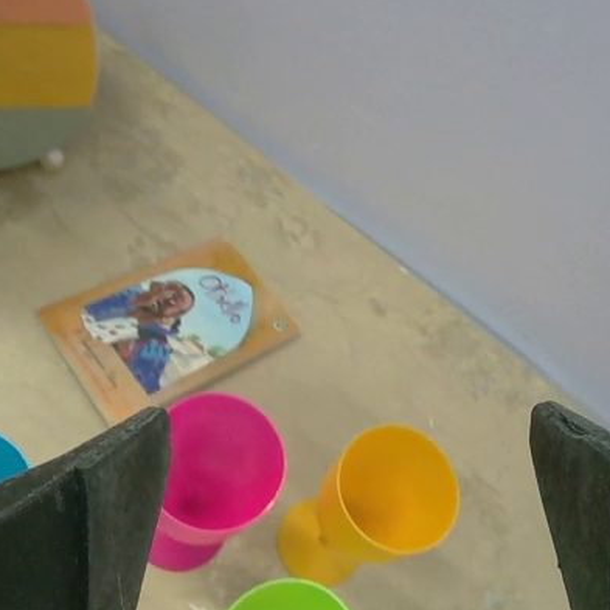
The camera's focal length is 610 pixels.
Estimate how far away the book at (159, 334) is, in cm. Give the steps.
True size ≈ 19.7 cm
Endpoints: (73, 369), (269, 290)
Size in pixels = sqrt((269 - 73)^2 + (369 - 290)^2) = 211 px
Distance from the camera = focal length * true size / size in pixels = 610 * 19.7 / 211 = 57.0 cm
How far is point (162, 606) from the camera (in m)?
0.454
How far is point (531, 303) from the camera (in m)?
0.674
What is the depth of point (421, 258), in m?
0.703
